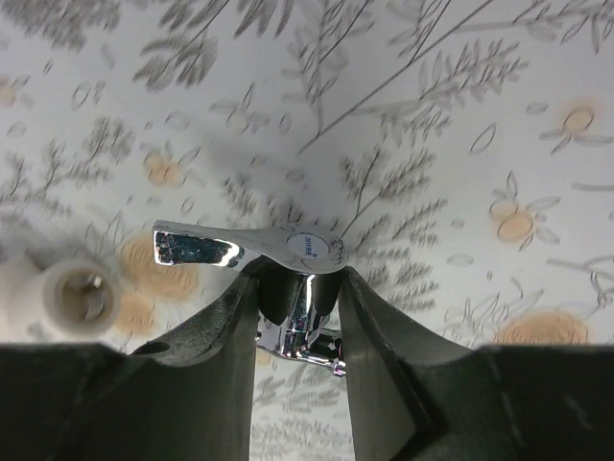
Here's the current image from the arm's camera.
Tell me how far into the scene the point at <504, 257> sits, measured from the camera. Reply in plain English. Answer: I'd say 15.3 cm.
Is it the case that the point at <205, 38> is closer to the camera than the point at <378, 200>? Answer: Yes.
The point at <566, 194> is how far from the camera? Reply in plain English. Answer: Somewhere near 13.7 cm.
Tell me how far into the scene the point at <232, 262> sits, measured from the camera. Reply in plain English. Answer: 13.4 cm, roughly.
